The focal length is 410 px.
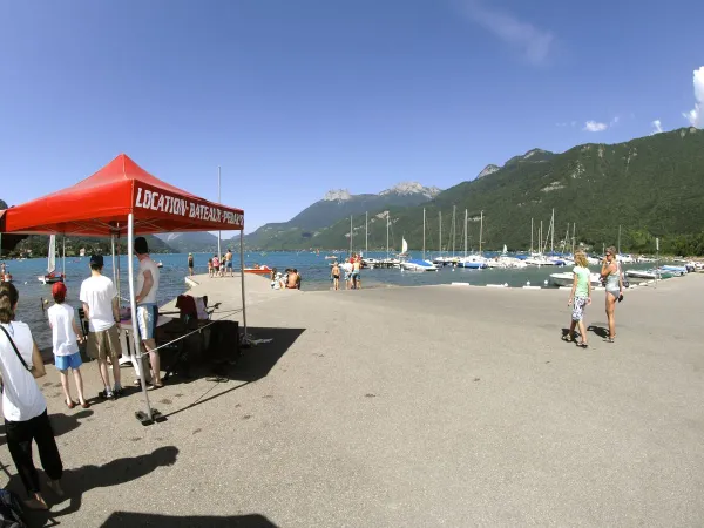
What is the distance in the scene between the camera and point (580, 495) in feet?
10.7

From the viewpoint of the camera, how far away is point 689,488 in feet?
10.9

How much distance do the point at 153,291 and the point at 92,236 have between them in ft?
17.9

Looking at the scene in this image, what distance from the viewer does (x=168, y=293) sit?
28.2 metres

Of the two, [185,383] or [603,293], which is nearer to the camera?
[185,383]

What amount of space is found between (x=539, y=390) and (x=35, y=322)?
20005 mm

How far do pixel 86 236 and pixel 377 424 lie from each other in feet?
29.0

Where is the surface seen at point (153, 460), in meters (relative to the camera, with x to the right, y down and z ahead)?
(-1.88, 1.86, 3.87)

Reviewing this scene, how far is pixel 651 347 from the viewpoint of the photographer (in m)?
8.05

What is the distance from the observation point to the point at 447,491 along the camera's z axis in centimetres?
333

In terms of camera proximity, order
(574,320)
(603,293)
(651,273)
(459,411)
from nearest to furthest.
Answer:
(459,411) → (574,320) → (603,293) → (651,273)

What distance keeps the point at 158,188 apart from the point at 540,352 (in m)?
7.06

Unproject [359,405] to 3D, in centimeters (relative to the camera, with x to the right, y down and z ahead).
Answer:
(10, 180, 520)

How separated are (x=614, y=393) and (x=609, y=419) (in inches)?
40.7

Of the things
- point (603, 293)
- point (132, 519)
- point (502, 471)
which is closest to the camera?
point (132, 519)

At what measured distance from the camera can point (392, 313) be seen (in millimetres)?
12562

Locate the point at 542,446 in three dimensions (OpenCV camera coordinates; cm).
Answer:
(189, 180, 404)

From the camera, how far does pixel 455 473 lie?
11.8 feet

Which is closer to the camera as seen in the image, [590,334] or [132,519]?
[132,519]

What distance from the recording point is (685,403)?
5156 millimetres

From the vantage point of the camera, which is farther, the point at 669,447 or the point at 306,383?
the point at 306,383

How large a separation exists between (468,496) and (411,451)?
32.5 inches

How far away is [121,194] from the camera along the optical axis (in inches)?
193
